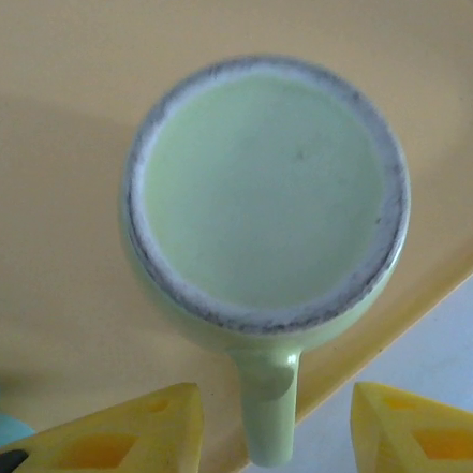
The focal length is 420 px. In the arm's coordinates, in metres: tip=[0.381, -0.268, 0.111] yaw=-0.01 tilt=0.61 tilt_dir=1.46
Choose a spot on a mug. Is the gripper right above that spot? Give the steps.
Mug: at (265, 204)
Going straight down, the gripper lands at: (262, 361)
Error right in the picture ≈ -0.002 m
Error up in the picture ≈ 0.042 m
Picture right, in the arm's axes = (cos(yaw), sin(yaw)) = (cos(-0.01), sin(-0.01)) = (1.000, -0.010)
Picture up, in the arm's axes = (-sin(yaw), cos(yaw)) = (0.010, 1.000)
Move = error right · picture right + error up · picture up = -0.002 · (1.000, -0.010) + 0.042 · (0.010, 1.000) = (-0.002, 0.042) m
Goal = tip + move = (0.381, -0.268) + (-0.002, 0.042) = (0.379, -0.226) m
Distance to move = √((-0.002)² + 0.042²) = 0.042 m
Lined up (within 0.02 m)? 0.042 ≥ 0.02, so no
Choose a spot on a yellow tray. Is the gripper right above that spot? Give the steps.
Yellow tray: at (46, 78)
Going straight down, the gripper lands at: (262, 361)
Error right in the picture ≈ -0.096 m
Error up in the picture ≈ 0.125 m
Picture right, in the arm's axes = (cos(yaw), sin(yaw)) = (cos(-0.01), sin(-0.01)) = (1.000, -0.010)
Picture up, in the arm's axes = (-sin(yaw), cos(yaw)) = (0.010, 1.000)
Move = error right · picture right + error up · picture up = -0.096 · (1.000, -0.010) + 0.125 · (0.010, 1.000) = (-0.095, 0.126) m
Goal = tip + move = (0.381, -0.268) + (-0.095, 0.126) = (0.286, -0.142) m
Distance to move = √((-0.095)² + 0.126²) = 0.158 m
Lined up (within 0.02 m)? 0.158 ≥ 0.02, so no
